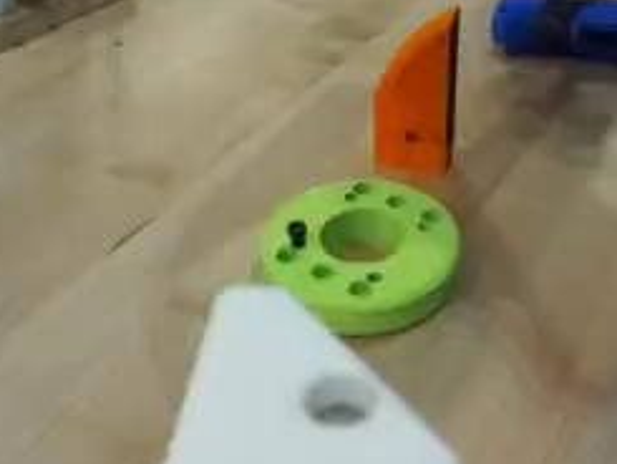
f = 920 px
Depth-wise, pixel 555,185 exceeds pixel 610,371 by 10 cm.
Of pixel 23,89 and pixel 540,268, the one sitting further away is pixel 23,89.
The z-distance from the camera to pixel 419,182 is 47 cm.
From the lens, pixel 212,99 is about 55 cm away.
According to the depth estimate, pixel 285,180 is 48 cm from the camera.
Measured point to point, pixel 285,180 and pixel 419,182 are 7 cm apart.
